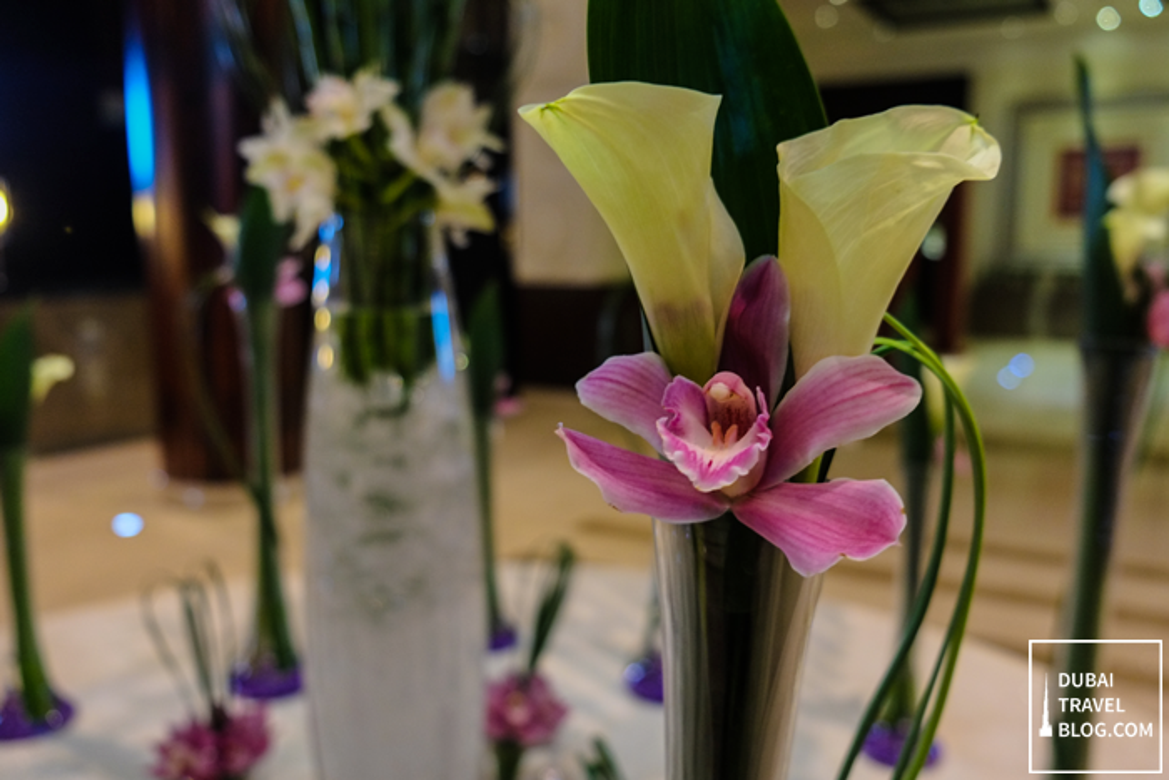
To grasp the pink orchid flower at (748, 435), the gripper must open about 9.9 centimeters.
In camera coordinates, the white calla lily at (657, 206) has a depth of 37.4 centimeters.
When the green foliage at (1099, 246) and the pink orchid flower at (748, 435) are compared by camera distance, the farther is the green foliage.
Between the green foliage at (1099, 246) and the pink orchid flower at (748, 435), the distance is 43.9 centimeters.
